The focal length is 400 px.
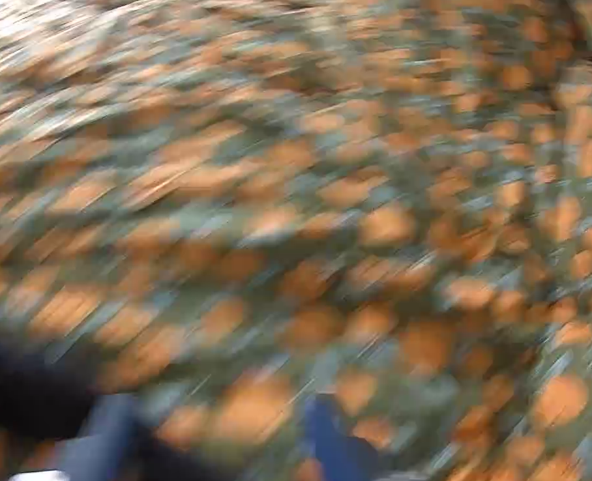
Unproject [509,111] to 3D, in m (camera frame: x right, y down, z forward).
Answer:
(0.361, -0.221, 0.576)

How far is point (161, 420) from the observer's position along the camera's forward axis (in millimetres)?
265

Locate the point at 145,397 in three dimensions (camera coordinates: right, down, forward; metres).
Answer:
(-0.113, 0.120, 0.275)

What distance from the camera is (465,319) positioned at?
388 millimetres

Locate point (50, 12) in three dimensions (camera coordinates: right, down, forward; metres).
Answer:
(-0.591, -0.638, 0.790)

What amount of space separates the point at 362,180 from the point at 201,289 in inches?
10.09

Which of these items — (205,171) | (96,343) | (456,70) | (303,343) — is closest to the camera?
(96,343)

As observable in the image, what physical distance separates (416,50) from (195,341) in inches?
24.79

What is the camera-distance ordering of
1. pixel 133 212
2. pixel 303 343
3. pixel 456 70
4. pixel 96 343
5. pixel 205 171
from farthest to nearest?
pixel 456 70 → pixel 205 171 → pixel 133 212 → pixel 303 343 → pixel 96 343

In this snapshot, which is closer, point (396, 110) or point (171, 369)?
point (171, 369)

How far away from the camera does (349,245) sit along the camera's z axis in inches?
16.53

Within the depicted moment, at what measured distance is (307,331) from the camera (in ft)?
1.135

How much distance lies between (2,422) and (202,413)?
157 millimetres

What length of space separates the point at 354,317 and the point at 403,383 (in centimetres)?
7.5

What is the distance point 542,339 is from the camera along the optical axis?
0.347 metres

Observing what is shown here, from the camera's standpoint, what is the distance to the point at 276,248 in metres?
0.396

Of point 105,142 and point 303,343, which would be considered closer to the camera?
point 303,343

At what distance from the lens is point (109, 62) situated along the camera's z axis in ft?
2.019

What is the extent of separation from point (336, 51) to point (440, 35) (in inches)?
8.17

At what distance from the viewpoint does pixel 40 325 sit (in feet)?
0.960

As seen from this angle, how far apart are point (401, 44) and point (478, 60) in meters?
0.148

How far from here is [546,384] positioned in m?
0.299

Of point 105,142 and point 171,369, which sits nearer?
point 171,369
